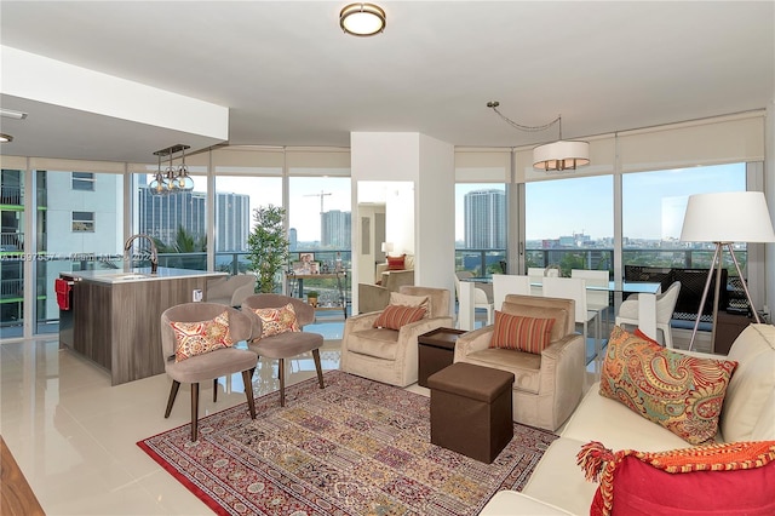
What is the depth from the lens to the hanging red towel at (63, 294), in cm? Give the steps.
Edge pixels: (64, 278), (60, 310)
Physical span parallel to the image plane ≈ 36.6 cm
Span in pixels = √((64 - 60)² + (310 - 278)²) = 32 px
Focal length ≈ 410 px
Distance from the camera = focal length · physical span / span in pixels = 410 · 36.6 / 32 = 468.9 cm
